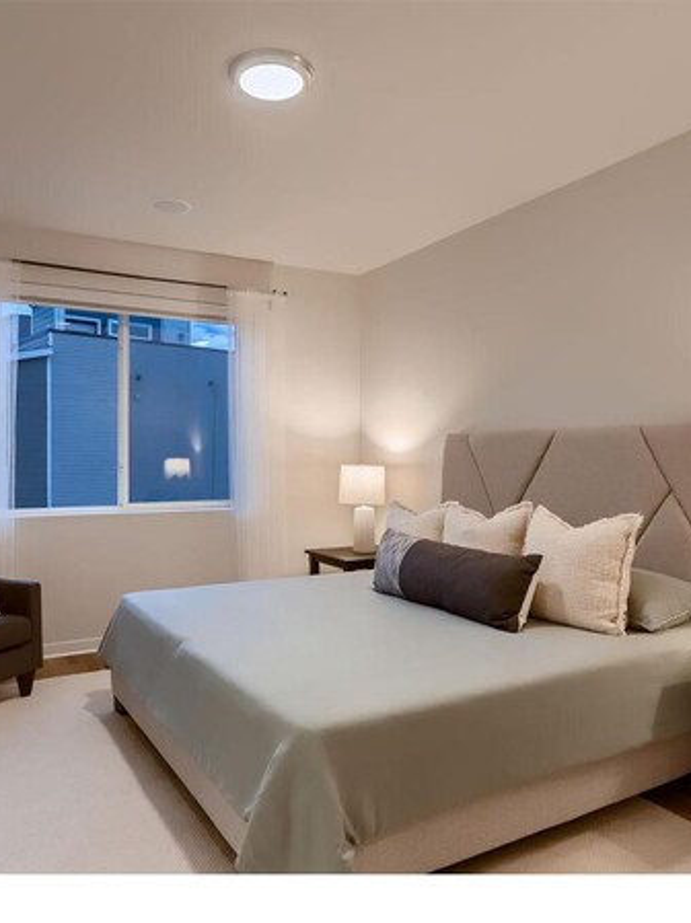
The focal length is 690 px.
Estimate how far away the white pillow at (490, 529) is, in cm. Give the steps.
Endpoints: (444, 525), (528, 525)
True size ≈ 37.0 cm
Size in pixels = 528 − 444 = 84 px
Distance from the camera = focal length × true size / size in pixels = 690 × 37.0 / 84 = 303.9 cm
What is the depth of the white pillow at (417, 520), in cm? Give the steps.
Endpoints: (384, 528), (458, 502)
True size ≈ 38.6 cm
Size in pixels = √((458 − 384)² + (528 − 502)²) = 78 px
Distance from the camera = focal length × true size / size in pixels = 690 × 38.6 / 78 = 341.5 cm
